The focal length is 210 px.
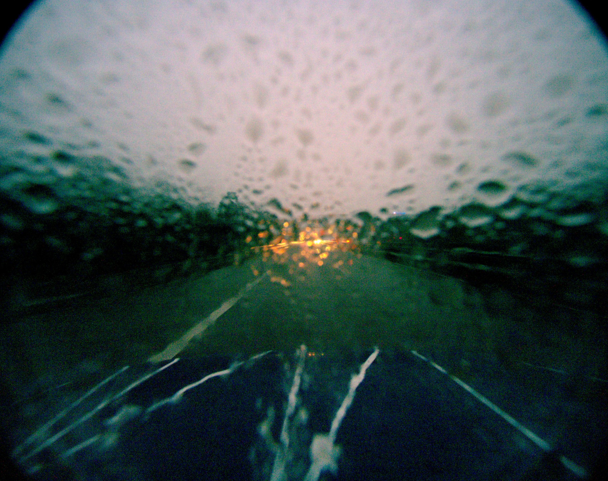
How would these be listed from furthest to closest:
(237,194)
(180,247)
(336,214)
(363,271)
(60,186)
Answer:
(237,194), (336,214), (180,247), (60,186), (363,271)

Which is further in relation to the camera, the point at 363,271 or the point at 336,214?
the point at 336,214

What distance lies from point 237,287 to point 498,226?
60.1 m

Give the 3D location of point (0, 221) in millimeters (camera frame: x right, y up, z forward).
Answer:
(-37132, 2631, 25985)

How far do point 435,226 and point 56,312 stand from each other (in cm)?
7137

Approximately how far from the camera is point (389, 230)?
183ft

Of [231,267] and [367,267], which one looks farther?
[231,267]

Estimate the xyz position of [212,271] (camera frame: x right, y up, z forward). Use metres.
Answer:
(-6.06, -1.84, 13.95)

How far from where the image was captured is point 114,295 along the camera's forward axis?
812 centimetres

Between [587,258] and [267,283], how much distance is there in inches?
354

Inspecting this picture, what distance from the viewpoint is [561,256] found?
540cm

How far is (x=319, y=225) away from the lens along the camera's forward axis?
53.8m

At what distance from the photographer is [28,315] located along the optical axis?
19.9 ft

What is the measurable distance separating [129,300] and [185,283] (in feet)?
9.47

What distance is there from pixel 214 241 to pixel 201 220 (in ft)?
25.2

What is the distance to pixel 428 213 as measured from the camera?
5402 centimetres

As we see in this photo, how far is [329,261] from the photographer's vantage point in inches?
631

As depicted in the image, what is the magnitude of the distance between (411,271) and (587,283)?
5.77m

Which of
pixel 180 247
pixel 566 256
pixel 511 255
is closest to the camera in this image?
pixel 566 256

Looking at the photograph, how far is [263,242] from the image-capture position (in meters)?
74.1

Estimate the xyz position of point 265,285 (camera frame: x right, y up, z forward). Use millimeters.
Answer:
(-1522, -1644, 8225)

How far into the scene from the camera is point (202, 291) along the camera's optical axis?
25.7ft
